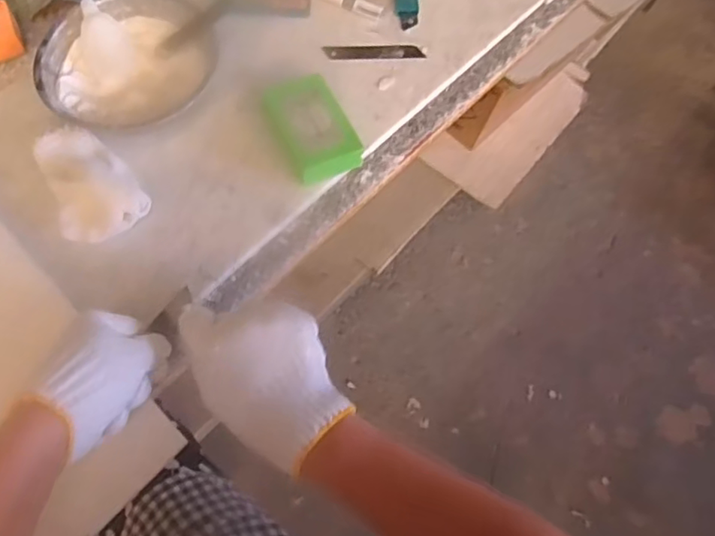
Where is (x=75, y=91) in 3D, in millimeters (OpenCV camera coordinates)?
(-258, -161, 503)

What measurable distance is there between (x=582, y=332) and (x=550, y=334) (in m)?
0.06

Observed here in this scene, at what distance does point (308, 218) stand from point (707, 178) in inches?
51.73

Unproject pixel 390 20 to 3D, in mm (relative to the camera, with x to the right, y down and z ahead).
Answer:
(32, -254, 603)

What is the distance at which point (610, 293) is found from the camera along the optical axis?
134.5cm

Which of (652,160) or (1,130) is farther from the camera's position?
(652,160)

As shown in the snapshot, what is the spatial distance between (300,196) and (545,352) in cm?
93.4

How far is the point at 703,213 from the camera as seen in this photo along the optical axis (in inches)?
58.03

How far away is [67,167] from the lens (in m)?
0.48

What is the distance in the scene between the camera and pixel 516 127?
4.284ft

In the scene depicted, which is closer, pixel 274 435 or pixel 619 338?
pixel 274 435

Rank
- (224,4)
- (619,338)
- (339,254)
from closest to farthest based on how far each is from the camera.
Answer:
(224,4) < (339,254) < (619,338)

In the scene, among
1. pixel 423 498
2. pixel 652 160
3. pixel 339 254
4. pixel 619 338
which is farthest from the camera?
pixel 652 160

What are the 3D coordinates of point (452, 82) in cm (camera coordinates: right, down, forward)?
(9.0, -18.3, 58.9)

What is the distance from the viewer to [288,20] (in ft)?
1.92

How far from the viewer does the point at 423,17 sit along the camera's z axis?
609 mm

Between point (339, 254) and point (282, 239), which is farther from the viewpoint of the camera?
point (339, 254)

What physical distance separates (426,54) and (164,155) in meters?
0.28

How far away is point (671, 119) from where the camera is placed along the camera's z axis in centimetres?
151.7

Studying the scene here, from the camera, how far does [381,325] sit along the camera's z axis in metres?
1.28

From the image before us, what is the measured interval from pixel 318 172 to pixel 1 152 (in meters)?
0.29

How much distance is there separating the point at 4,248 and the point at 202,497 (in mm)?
274

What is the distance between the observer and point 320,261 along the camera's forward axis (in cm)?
110.9
